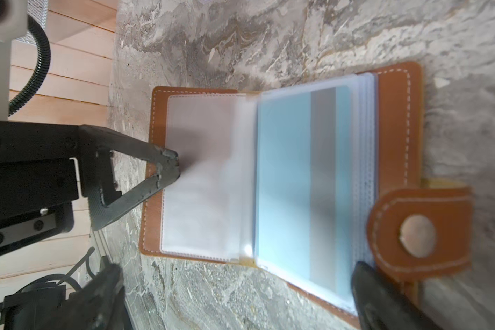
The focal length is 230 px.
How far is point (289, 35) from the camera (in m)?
0.143
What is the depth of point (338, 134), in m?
0.106
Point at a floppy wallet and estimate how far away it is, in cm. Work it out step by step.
Pixel: (299, 194)
Opposite edges: (142, 218), (468, 186)
Span in pixels = √((468 - 142)² + (218 - 186)²) = 328 px
True span ≈ 16.0 cm
Distance from the camera = focal length × true span / span in pixels = 230 × 16.0 / 328 = 11.2 cm
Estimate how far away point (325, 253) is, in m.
0.108
